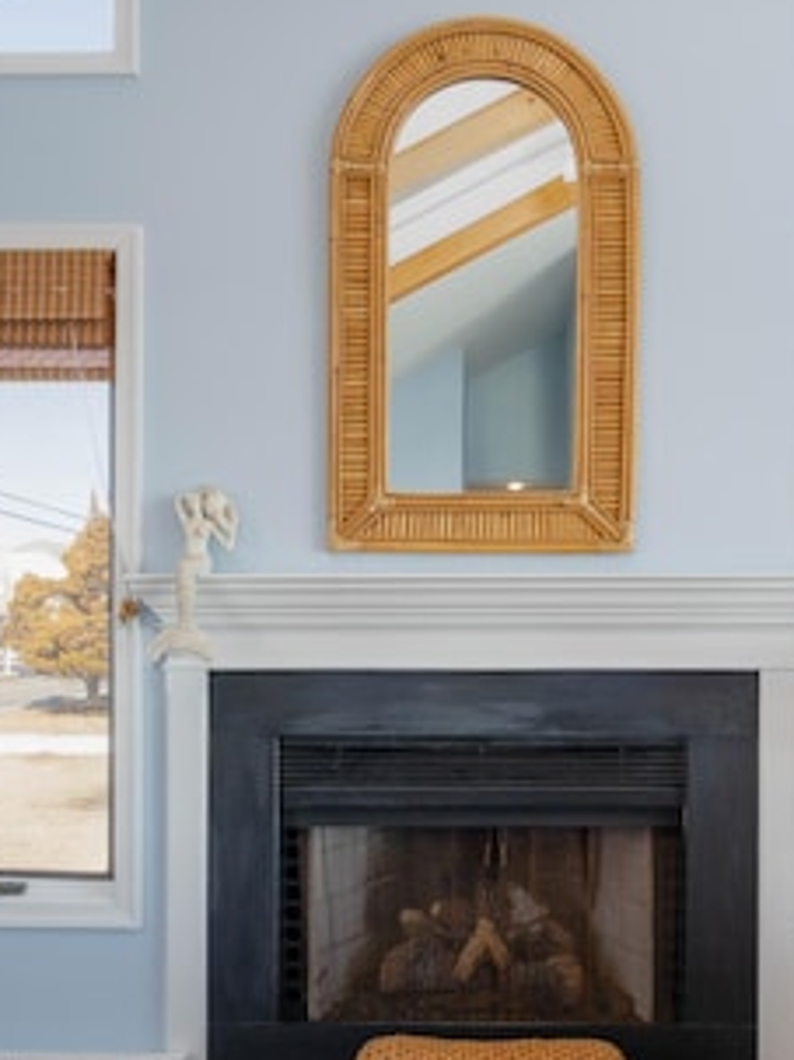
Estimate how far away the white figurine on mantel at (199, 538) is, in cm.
255.3
